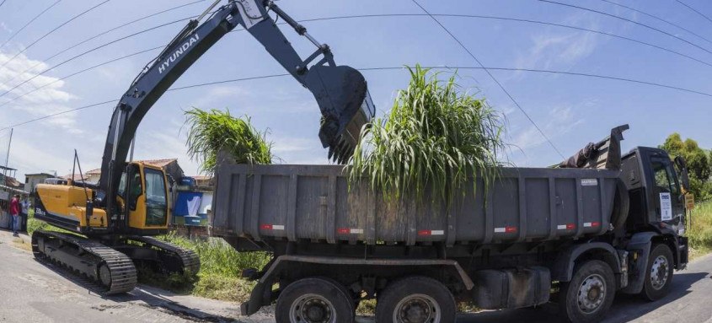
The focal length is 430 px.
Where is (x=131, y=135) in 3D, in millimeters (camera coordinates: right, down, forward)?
(-4563, -530, 8805)

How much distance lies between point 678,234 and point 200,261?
8770 mm

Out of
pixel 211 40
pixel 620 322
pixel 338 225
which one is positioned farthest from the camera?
pixel 211 40

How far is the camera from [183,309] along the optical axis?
21.3 ft

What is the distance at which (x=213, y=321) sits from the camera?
5.84 meters

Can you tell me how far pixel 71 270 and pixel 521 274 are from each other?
8340mm

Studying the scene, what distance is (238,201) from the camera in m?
4.94

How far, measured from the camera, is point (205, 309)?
21.5 ft

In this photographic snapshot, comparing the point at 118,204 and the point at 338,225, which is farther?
the point at 118,204

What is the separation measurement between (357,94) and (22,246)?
11.2m

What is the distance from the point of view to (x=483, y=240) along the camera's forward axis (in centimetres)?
493

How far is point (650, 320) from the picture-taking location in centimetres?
557

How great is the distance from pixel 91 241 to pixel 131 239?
3.45ft

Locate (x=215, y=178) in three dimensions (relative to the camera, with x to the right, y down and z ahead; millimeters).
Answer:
(-1646, 197, 5078)

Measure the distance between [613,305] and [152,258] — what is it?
335 inches

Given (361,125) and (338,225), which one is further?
(361,125)

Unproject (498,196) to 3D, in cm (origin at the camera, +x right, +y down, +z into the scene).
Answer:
(164, 40, 500)

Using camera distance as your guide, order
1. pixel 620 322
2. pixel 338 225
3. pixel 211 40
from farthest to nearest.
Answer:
pixel 211 40 > pixel 620 322 > pixel 338 225

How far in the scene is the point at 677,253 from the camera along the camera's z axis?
6816 millimetres

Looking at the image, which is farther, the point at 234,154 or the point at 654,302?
the point at 654,302

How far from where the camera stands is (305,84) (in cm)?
674

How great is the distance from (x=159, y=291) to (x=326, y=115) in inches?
185

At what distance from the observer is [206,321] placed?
5.82 metres
